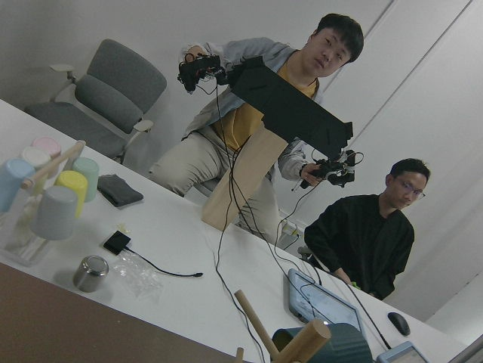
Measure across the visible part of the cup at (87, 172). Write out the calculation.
Real size ~ 8.7 cm
Opposite edges: (81, 157), (95, 193)
Size in the image = sqrt((95 - 81)**2 + (193 - 157)**2) = 39 px
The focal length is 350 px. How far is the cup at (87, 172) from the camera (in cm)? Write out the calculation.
Distance = focal length * real size / size in the image = 350 * 8.7 / 39 = 78.1 cm
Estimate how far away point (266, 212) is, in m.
1.509
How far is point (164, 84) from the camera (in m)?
2.146
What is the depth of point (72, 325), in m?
0.518
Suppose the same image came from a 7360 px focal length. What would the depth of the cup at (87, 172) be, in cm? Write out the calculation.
Distance = focal length * real size / size in the image = 7360 * 8.7 / 39 = 1641.8 cm
